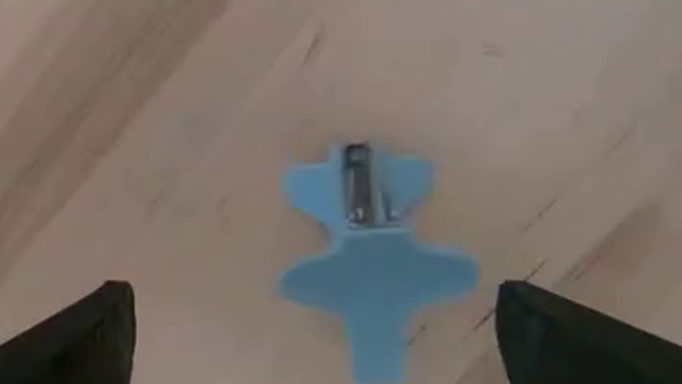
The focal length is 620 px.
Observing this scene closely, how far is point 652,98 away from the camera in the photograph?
15.9 cm

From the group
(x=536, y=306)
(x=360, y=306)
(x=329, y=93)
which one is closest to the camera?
(x=536, y=306)

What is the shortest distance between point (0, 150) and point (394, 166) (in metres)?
0.102

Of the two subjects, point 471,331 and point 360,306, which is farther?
point 471,331

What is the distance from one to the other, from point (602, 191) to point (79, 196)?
0.432ft

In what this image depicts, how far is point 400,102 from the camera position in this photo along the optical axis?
0.157 meters

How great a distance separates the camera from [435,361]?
0.531 feet

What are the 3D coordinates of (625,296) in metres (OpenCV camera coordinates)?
(0.070, 0.026, 0.162)

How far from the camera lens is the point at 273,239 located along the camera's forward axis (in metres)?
0.159

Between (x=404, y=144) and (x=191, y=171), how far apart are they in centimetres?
5.4

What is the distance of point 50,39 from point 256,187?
2.58 inches

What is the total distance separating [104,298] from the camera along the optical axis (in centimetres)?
9.3

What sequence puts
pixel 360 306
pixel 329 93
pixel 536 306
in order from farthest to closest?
pixel 329 93
pixel 360 306
pixel 536 306

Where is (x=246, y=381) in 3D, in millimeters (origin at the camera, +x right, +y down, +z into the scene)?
(-25, 50, 161)

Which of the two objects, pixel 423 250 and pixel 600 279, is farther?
pixel 600 279

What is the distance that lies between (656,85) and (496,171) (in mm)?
43

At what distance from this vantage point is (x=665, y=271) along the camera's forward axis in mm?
162

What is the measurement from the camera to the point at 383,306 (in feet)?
0.414

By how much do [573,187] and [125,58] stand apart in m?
0.116

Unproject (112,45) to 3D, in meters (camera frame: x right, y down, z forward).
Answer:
(-0.059, -0.038, 0.154)

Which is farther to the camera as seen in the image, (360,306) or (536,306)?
(360,306)

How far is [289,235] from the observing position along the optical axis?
6.24 inches

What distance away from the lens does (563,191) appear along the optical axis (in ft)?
0.526
